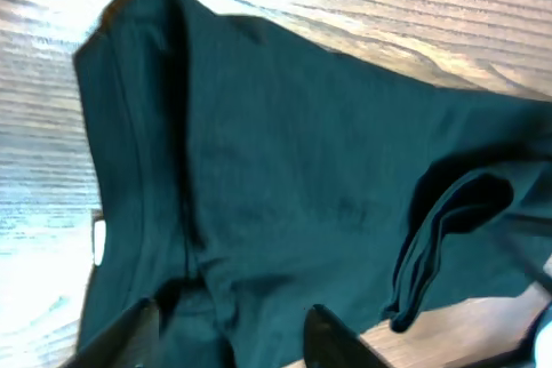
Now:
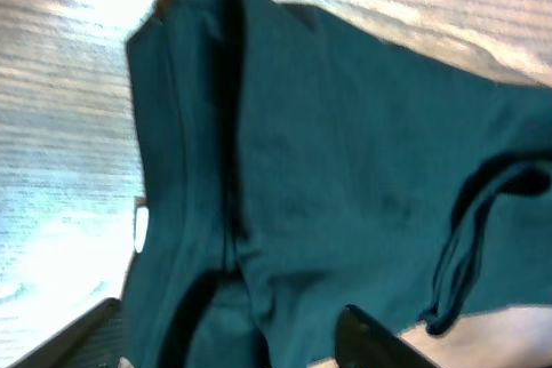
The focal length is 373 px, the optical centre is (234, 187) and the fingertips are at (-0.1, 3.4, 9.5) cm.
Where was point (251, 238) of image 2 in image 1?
[207, 246]
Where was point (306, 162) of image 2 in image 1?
[261, 169]
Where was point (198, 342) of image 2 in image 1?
[164, 353]
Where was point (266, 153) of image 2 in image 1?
[217, 163]
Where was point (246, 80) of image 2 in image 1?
[195, 91]
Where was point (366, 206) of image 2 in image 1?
[322, 210]
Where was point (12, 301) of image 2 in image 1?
out of view
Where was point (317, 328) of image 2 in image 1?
[283, 330]
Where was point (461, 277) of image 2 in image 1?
[419, 274]
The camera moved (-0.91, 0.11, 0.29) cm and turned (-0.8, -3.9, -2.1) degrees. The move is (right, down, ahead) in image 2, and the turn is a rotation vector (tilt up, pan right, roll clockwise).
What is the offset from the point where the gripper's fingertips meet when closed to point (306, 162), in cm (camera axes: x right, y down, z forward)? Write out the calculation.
Same point in image 1: (261, 169)
Lens distortion: small
With the camera's turn undone = (261, 169) rotated by (0.8, 3.9, 2.1) degrees = (287, 165)
Parallax in x = 287 − 306 = -19 px
Pixels from centre = 287 − 234 = 53 px
Depth = (focal length × move right − pixels from centre × move ahead) / parallax = (373 × (-0.91) − 53 × 0.29) / (-19) = (-339.43 − 15.37) / (-19) = -354.8 / (-19) = 18.7 cm
Right of the camera = (x − centre x) × depth / focal length = (306 − 234) × 18.7 / 373 = 3.6 cm
Down from the camera = (y − centre y) × depth / focal length = (162 − 187) × 18.7 / 373 = -1.3 cm
Offset = (right, down, depth) − fingertips = (3.6, -1.3, 18.7) − (-0.1, 3.4, 9.5) = (3.7, -4.7, 9.2) cm
Is that point where the fingertips would close? no
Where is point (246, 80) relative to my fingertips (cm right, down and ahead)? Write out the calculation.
Same point in image 1: (195, 91)
Lens distortion: small
With the camera's turn undone = (195, 91) rotated by (0.8, 3.9, 2.1) degrees = (224, 85)
Parallax in x = 224 − 246 = -22 px
Pixels from centre = 224 − 234 = -10 px
Depth = (focal length × move right − pixels from centre × move ahead) / parallax = (373 × (-0.91) − (-10) × 0.29) / (-22) = (-339.43 − (-2.9)) / (-22) = -336.53 / (-22) = 15.3 cm
Right of the camera = (x − centre x) × depth / focal length = (246 − 234) × 15.3 / 373 = 0.5 cm
Down from the camera = (y − centre y) × depth / focal length = (80 − 187) × 15.3 / 373 = -4.4 cm
Offset = (right, down, depth) − fingertips = (0.5, -4.4, 15.3) − (-0.1, 3.4, 9.5) = (0.6, -7.8, 5.8) cm
Is that point where the fingertips would close? no
